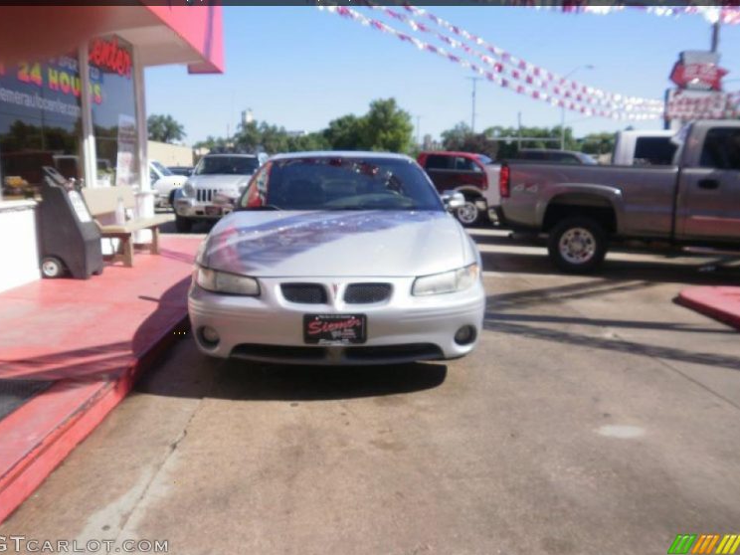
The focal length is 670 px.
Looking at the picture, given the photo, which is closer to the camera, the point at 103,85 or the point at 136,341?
the point at 136,341

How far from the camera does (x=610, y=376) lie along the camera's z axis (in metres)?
5.17

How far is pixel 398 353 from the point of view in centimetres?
441

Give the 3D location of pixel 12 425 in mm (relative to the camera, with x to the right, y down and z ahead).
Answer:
(-2002, 827, 3776)

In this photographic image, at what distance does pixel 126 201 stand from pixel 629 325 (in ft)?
24.7

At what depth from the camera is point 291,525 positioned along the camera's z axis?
300cm

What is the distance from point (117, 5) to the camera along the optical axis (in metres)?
7.83

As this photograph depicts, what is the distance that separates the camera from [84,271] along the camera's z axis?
7.90 m

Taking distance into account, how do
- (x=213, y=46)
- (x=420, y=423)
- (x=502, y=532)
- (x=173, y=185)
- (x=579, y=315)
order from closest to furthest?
(x=502, y=532) → (x=420, y=423) → (x=579, y=315) → (x=213, y=46) → (x=173, y=185)

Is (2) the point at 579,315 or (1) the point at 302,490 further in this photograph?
(2) the point at 579,315

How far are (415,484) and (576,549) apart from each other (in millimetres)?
861

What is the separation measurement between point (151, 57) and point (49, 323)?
759 centimetres

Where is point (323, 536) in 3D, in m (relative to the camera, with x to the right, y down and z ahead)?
(-0.20, 1.12, 2.91)

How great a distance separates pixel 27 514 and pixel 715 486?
336cm

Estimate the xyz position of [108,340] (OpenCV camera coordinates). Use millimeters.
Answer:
(-2108, 510, 5447)

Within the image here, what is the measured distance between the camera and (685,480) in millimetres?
3471

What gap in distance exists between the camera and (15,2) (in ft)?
21.6

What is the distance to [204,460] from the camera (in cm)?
366

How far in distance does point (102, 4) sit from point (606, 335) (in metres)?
6.53

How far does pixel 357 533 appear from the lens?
2939mm

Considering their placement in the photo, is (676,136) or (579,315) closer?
(579,315)

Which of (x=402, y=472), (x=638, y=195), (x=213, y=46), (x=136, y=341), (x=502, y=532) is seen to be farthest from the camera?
(x=213, y=46)

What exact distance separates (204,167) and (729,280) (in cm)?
1142
